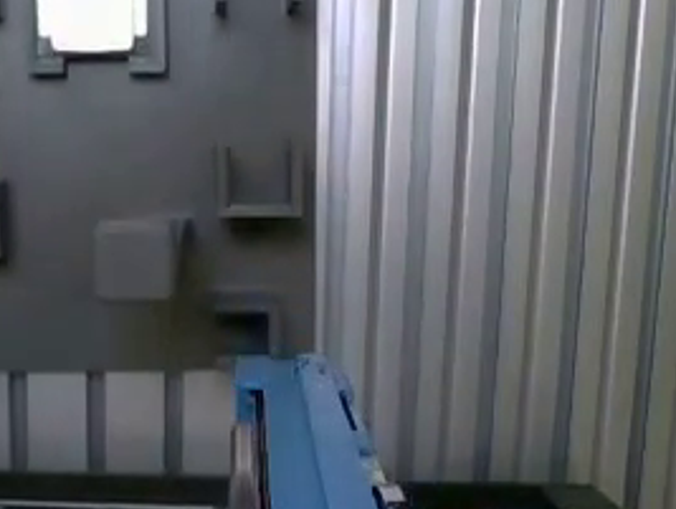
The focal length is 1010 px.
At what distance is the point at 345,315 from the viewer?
0.50 meters

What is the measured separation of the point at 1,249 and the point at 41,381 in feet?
0.23

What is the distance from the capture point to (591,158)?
0.51 metres

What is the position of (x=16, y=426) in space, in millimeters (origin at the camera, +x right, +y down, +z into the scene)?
(-161, 86, 485)

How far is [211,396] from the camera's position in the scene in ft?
1.63

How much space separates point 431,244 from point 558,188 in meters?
0.07

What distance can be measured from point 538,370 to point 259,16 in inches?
8.73

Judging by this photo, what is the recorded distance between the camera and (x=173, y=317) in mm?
486

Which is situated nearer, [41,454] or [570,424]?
[41,454]

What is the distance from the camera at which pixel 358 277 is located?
0.50m

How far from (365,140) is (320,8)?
0.217 ft

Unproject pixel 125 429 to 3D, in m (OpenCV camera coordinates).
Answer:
(-0.107, 0.088, 0.493)

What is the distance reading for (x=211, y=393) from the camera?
0.50 m

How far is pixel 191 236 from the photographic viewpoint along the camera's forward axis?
1.579 ft

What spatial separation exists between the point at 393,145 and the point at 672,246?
0.490 feet

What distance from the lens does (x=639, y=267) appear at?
1.705 ft

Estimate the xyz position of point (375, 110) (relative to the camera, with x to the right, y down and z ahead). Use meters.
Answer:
(0.017, -0.069, 0.497)

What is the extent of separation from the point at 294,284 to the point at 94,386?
11.2cm

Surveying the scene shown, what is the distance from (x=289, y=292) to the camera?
0.49 meters

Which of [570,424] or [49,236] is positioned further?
[570,424]

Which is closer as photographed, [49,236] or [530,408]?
[49,236]
